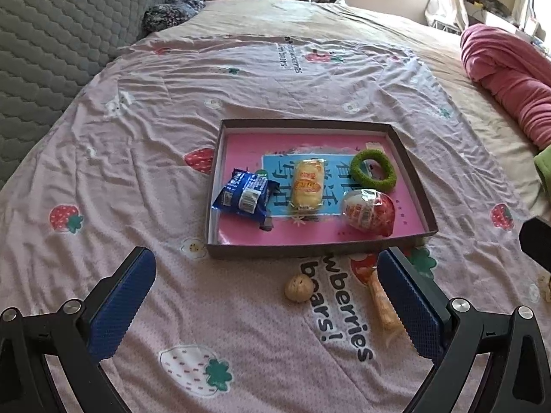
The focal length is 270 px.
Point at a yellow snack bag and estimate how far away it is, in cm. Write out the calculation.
Location: (310, 171)
Edge pixels: (292, 184), (323, 186)
Size in the image = sqrt((323 - 292)**2 + (186 - 184)**2) = 31 px
Real size ~ 4.2 cm
Distance from the camera = focal length * real size / size in the image = 270 * 4.2 / 31 = 36.6 cm
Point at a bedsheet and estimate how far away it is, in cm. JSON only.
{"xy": [109, 183], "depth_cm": 37.1}
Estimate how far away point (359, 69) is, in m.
0.635
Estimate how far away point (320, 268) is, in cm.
30.4
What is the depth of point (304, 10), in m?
1.139
